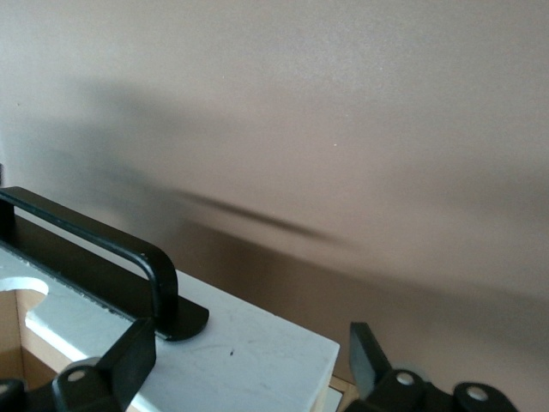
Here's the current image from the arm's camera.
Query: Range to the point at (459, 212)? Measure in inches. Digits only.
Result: 9.0
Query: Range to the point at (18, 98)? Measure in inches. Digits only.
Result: 17.3
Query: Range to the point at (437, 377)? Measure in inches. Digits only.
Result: 10.4
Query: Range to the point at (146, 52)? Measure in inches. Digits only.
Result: 12.6
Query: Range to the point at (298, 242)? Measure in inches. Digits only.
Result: 11.6
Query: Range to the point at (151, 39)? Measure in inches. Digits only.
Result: 12.3
